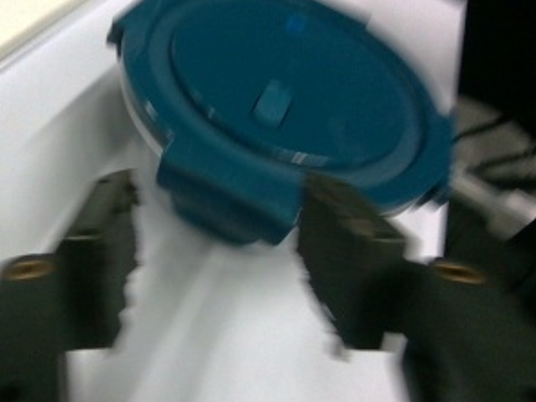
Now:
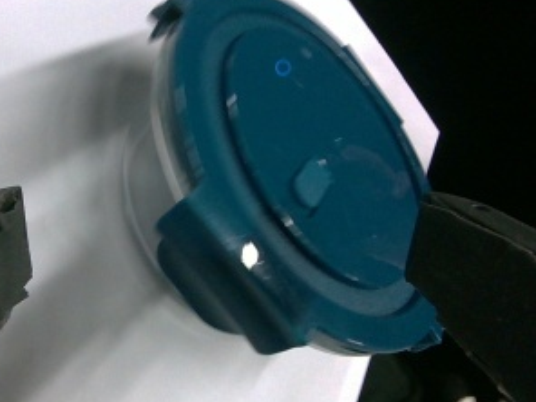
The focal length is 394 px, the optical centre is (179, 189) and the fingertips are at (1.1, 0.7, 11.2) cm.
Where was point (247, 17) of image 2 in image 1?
[182, 6]
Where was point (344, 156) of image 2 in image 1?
[301, 71]
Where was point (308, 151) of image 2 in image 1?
[264, 81]
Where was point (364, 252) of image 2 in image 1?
[347, 134]
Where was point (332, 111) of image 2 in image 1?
[283, 42]
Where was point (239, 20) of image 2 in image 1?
[177, 11]
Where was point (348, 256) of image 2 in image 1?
[329, 146]
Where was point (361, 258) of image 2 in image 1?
[344, 140]
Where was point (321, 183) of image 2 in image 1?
[282, 100]
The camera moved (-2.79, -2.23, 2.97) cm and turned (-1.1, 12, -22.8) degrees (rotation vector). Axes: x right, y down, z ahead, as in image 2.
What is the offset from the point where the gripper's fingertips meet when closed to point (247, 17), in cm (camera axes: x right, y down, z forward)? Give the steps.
Same point in image 1: (182, 6)
Lens distortion: small
Without the rotation = (182, 6) rotated by (1.1, -12, 22.8) degrees = (174, -4)
Disparity in x = 174 - 247 = -73 px
Pixels from centre = 174 - 179 = -5 px
Depth = (focal length * move right - pixels from centre * move ahead) / disparity = (394 * (-2.79) - (-5) * 2.97) / (-73) = (-1099.26 - (-14.85)) / (-73) = -1084.41 / (-73) = 14.9 cm
Right of the camera = (x - centre x) * depth / focal length = (247 - 179) * 14.9 / 394 = 2.6 cm
Down from the camera = (y - centre y) * depth / focal length = (17 - 189) * 14.9 / 394 = -6.5 cm
Offset = (right, down, depth) - fingertips = (2.6, -6.5, 14.9) - (1.1, 0.7, 11.2) = (1.5, -7.2, 3.7) cm
Would the fingertips close on that exact spot? no
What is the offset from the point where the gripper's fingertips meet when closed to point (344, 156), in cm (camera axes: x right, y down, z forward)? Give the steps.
Same point in image 1: (301, 71)
Lens distortion: small
Without the rotation = (301, 71) rotated by (1.1, -12, 22.8) degrees = (253, 107)
Disparity in x = 253 - 344 = -91 px
Pixels from centre = 253 - 179 = 74 px
Depth = (focal length * move right - pixels from centre * move ahead) / disparity = (394 * (-2.79) - 74 * 2.97) / (-91) = (-1099.26 - 219.78) / (-91) = -1319.04 / (-91) = 14.5 cm
Right of the camera = (x - centre x) * depth / focal length = (344 - 179) * 14.5 / 394 = 6.1 cm
Down from the camera = (y - centre y) * depth / focal length = (156 - 189) * 14.5 / 394 = -1.2 cm
Offset = (right, down, depth) - fingertips = (6.1, -1.2, 14.5) - (1.1, 0.7, 11.2) = (5.0, -1.9, 3.3) cm
Would the fingertips close on that exact spot? no
